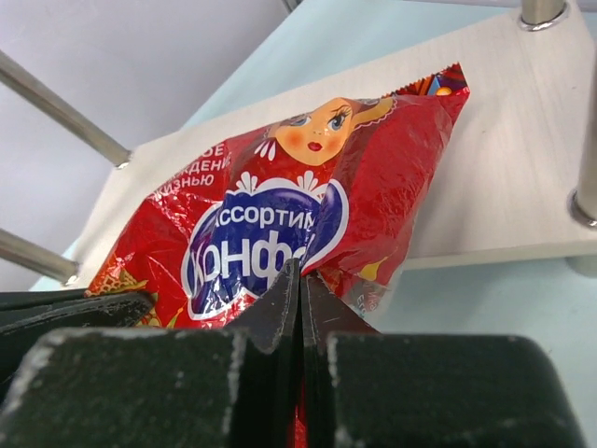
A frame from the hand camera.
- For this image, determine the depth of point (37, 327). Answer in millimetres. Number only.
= 163
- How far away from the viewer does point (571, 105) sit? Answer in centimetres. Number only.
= 20.9
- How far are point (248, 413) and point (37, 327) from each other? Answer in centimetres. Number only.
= 16.9
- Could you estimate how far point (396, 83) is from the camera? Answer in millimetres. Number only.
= 294
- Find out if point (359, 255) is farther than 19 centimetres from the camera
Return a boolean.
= False
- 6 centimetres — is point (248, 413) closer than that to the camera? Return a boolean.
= True
